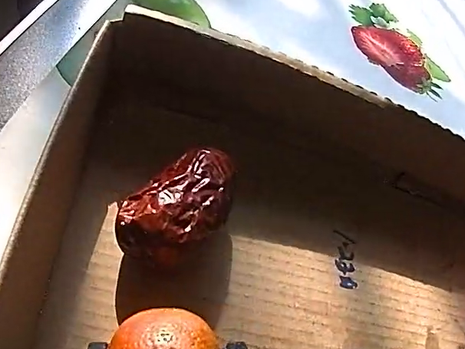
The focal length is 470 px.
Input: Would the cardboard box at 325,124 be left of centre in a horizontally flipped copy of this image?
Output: yes
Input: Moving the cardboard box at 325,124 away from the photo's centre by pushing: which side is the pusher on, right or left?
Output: left
